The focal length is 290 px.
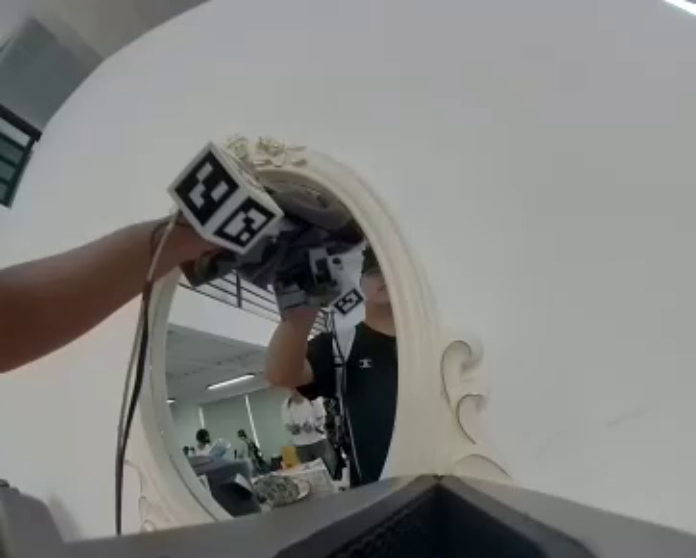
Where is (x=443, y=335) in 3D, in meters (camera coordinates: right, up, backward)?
(0.104, -0.062, -0.305)

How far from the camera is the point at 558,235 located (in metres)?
0.306

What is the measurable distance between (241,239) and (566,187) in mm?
411

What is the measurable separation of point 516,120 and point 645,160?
0.735 ft

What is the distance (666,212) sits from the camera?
0.268 meters

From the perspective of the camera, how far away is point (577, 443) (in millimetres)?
219

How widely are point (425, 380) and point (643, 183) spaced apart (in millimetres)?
443

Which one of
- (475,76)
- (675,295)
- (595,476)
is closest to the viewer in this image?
(595,476)

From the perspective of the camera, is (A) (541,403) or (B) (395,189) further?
(B) (395,189)

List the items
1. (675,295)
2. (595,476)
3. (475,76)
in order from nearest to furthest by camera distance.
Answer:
(595,476) → (675,295) → (475,76)

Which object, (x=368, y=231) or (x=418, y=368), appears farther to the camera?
(x=368, y=231)

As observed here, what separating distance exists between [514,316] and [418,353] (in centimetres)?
12.0

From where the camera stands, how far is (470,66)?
45.7cm

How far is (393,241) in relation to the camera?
364mm

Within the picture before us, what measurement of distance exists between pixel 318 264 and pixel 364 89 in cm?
31.7

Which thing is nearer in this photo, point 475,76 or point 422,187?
point 422,187

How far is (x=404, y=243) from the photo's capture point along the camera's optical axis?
0.358 metres

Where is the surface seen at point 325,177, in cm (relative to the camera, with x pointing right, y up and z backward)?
(-3.5, 14.7, -43.8)

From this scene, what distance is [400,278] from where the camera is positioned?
1.128 feet

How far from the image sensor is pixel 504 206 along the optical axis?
13.36 inches

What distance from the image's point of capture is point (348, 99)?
1.610ft

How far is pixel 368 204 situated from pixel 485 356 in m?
0.247

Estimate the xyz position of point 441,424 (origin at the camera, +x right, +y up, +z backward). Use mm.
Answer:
(95, -156, -275)
